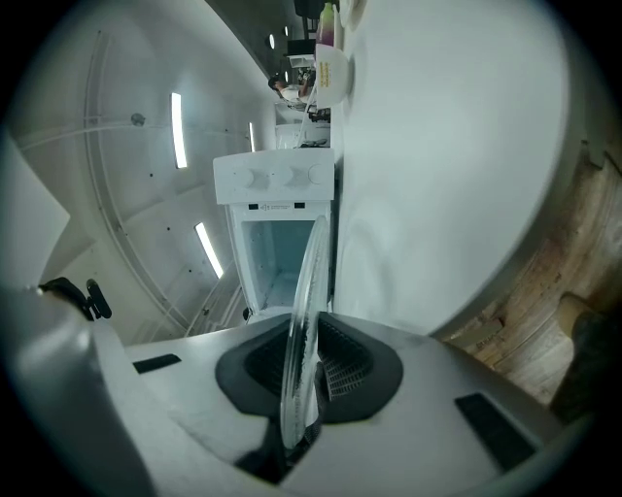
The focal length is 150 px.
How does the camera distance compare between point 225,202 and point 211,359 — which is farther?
point 225,202

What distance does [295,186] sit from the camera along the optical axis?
0.846 feet

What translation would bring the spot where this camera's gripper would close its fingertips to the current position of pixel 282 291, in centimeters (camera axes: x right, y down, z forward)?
(-11.1, 12.7, 42.0)

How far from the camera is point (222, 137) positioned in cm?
322.8

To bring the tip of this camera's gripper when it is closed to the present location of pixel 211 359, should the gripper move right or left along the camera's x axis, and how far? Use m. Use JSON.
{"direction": "left", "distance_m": 0.037}

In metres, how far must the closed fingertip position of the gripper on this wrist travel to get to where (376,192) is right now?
0.121

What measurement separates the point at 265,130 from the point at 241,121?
89.4 cm

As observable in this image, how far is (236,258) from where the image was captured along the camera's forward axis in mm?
350

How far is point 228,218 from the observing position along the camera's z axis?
0.314m

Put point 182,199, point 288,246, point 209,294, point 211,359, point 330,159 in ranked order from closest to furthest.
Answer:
point 211,359, point 330,159, point 288,246, point 182,199, point 209,294

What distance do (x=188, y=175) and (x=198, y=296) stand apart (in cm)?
279.4

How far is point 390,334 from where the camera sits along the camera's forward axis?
7.0cm

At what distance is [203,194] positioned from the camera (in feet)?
10.038

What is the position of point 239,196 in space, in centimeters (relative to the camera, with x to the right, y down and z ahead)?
(-14.7, -9.3, 26.5)

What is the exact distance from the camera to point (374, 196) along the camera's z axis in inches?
5.16

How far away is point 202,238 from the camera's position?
236.4 cm

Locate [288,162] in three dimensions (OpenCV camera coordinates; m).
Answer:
(-0.046, -0.144, 0.239)

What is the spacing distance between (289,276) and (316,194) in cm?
44.4

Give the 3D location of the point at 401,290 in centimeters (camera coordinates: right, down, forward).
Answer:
(5.9, 3.2, 8.7)

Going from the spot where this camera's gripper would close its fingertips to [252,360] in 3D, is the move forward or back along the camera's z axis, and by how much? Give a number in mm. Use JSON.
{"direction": "back", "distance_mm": 51}

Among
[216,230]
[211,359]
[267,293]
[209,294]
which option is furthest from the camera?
[216,230]

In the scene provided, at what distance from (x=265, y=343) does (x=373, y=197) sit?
0.144 meters

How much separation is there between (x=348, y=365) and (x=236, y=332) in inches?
2.67

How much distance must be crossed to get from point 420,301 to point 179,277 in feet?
12.236

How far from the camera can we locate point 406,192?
8.1 cm

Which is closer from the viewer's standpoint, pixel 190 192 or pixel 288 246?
pixel 288 246
